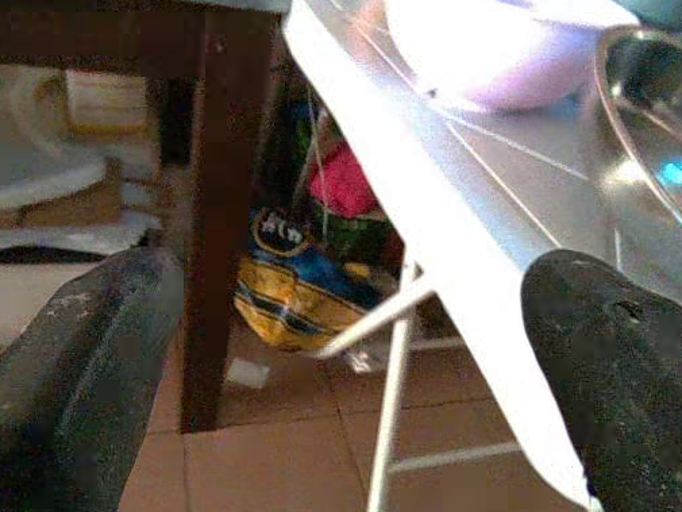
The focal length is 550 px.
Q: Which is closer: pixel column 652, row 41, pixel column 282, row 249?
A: Pixel column 652, row 41.
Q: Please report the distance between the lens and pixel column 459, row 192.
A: Approx. 23.1 cm.
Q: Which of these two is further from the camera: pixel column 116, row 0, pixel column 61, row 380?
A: Pixel column 116, row 0.
